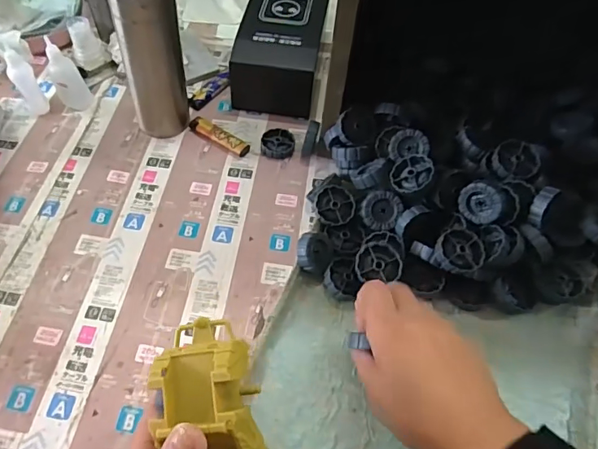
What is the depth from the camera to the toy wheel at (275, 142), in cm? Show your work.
Edge pixels: (260, 144), (295, 144)
Physical span across the view ≈ 4.0 cm
Span in the image = 295 - 260 = 35 px
Focal length ≈ 470 px
Distance from the camera = focal length * physical span / span in the image = 470 * 4.0 / 35 = 53.7 cm
